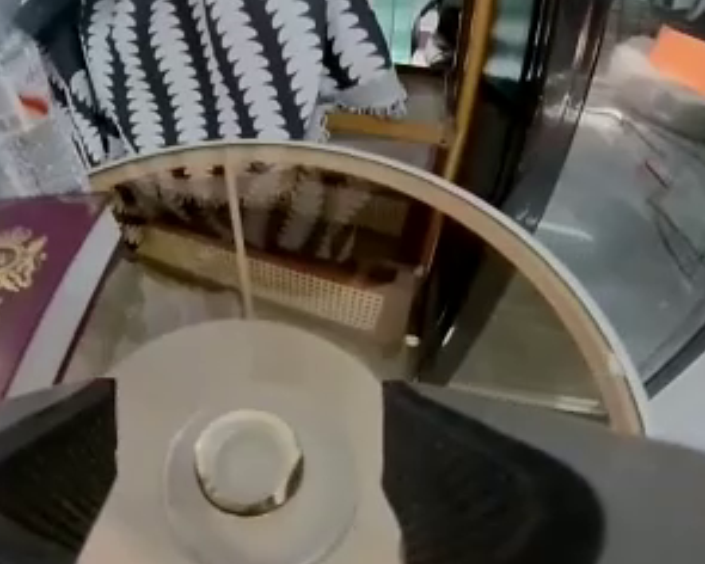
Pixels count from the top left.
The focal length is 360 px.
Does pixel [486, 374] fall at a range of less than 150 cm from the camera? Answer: Yes.
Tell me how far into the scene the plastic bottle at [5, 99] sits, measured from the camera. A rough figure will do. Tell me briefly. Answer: The range from the camera to the plastic bottle at [5, 99] is 17 cm.
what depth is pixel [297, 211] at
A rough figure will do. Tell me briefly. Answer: The distance from the camera to pixel [297, 211] is 51 cm.
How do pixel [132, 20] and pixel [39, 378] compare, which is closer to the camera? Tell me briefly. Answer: Comparing how far pixel [132, 20] and pixel [39, 378] are from the camera, the nearer is pixel [39, 378].
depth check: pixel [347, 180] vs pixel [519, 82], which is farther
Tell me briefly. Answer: Between pixel [519, 82] and pixel [347, 180], the one that lies farther from the camera is pixel [347, 180].
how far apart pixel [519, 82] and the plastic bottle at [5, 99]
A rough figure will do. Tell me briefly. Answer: The plastic bottle at [5, 99] lies at a distance from pixel [519, 82] of about 46 cm.
